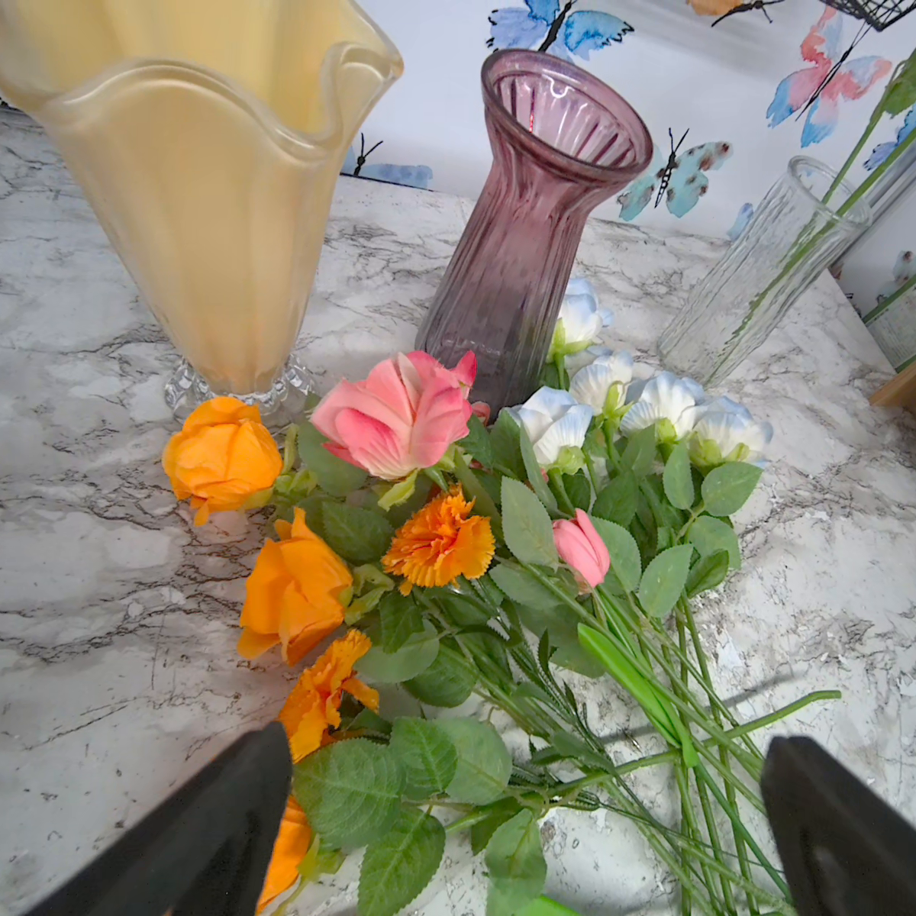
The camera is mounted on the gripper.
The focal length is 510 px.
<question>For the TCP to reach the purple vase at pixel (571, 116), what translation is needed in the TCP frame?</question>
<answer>2.8 centimeters right / 12.4 centimeters up / 29.8 centimeters forward</answer>
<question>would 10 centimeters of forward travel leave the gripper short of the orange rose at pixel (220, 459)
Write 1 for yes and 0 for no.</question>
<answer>1</answer>
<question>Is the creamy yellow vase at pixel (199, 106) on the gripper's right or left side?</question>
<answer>Left</answer>
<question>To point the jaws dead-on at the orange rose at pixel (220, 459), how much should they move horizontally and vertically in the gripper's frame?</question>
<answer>16.8 centimeters left / 3.7 centimeters down</answer>
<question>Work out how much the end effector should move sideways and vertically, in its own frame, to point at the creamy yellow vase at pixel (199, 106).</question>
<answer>10.3 centimeters left / 11.0 centimeters up</answer>
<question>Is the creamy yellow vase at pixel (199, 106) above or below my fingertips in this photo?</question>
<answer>Above</answer>
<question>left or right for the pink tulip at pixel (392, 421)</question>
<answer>Left</answer>
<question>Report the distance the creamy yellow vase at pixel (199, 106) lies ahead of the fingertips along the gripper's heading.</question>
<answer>~13.2 centimeters</answer>
